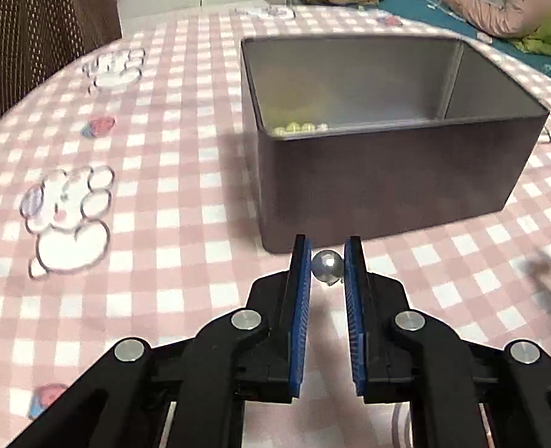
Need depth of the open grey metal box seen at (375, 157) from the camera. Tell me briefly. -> Maybe 5.6 inches.
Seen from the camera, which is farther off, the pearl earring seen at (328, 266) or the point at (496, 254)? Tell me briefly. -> Probably the point at (496, 254).
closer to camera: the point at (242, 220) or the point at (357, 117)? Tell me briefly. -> Should be the point at (242, 220).
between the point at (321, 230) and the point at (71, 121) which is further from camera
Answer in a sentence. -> My answer is the point at (71, 121).
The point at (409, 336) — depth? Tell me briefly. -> Close to 3.0 inches.
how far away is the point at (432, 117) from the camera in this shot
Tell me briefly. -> Estimated at 9.7 inches.
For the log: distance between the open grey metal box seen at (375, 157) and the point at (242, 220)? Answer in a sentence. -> I get 3.1 inches.
